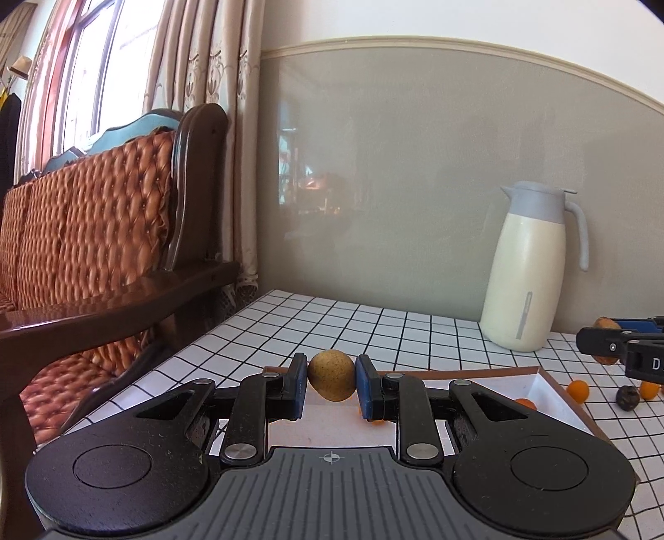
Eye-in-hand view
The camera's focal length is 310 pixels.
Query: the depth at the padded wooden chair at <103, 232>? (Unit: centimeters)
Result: 55.6 centimeters
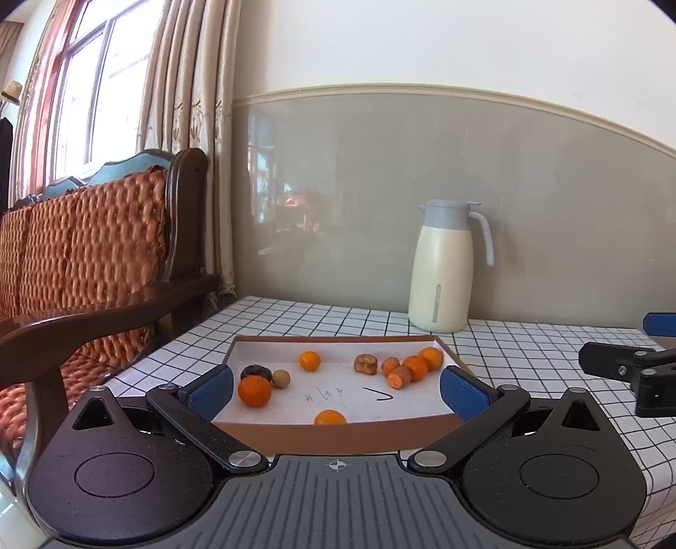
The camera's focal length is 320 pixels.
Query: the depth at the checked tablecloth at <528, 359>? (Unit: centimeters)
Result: 51.4 centimeters
